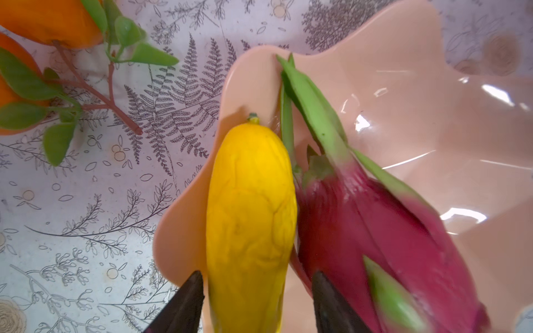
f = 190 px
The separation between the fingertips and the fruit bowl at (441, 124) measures 152 mm.
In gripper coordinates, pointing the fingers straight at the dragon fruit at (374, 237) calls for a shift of 57 mm to the right and 21 mm up.
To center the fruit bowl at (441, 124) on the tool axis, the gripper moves 125 mm to the right and 59 mm up.
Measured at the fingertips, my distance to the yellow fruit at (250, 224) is 34 mm.
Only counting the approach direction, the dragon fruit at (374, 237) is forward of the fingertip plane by 6 mm.
